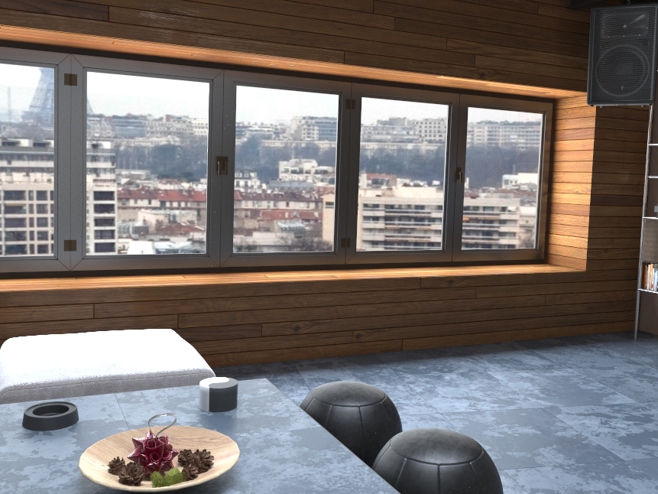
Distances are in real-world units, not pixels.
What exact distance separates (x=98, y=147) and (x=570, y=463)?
326 centimetres

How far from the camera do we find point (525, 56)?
5.02 meters

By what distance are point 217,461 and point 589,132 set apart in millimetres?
4600

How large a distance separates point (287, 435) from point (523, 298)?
3.59 meters

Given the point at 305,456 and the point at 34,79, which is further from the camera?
the point at 34,79

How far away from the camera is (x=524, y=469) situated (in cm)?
289

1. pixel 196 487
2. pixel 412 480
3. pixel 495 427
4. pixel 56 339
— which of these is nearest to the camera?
pixel 196 487

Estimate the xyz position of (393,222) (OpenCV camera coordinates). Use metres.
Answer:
(0.50, -0.19, 5.25)

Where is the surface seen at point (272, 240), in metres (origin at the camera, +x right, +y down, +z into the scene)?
(-0.40, -0.05, 4.85)

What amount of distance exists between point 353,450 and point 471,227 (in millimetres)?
3545

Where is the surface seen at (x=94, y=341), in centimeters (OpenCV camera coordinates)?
(-103, 41, 300)

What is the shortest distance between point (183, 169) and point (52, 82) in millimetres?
952

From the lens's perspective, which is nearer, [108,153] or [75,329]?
[75,329]

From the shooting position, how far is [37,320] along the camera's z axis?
3833 mm

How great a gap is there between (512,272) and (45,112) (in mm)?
3478

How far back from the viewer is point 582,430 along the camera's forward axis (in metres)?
3.37

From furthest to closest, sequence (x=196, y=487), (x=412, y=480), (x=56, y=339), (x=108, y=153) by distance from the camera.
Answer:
(x=108, y=153) > (x=56, y=339) > (x=412, y=480) > (x=196, y=487)

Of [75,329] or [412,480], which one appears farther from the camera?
[75,329]

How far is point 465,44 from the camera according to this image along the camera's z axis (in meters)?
4.79

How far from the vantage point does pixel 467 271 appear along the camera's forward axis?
5.18 meters

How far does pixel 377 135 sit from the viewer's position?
5.11 m

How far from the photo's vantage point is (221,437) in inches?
74.2

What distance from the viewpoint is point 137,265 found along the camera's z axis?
176 inches
